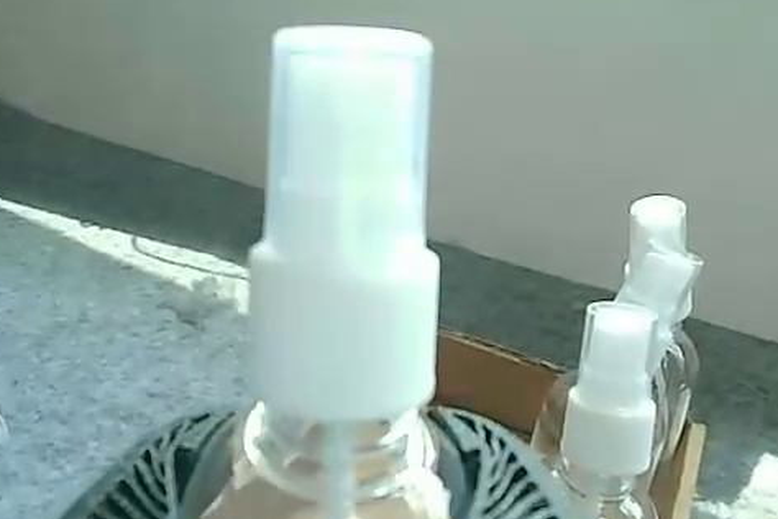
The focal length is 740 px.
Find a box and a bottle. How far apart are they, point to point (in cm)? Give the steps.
Box: at (486, 378), depth ~ 36.7 cm
Bottle: at (608, 427), depth ~ 18.8 cm
Gap across the image ~ 1.2 cm
Depth gap = 36.7 - 18.8 = 17.9 cm
Distance = sqrt(gap across the image**2 + depth gap**2) = sqrt(1.2**2 + 17.9**2) = 17.9 cm
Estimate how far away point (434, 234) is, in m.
0.533
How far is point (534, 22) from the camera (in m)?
0.440
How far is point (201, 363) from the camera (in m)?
0.391
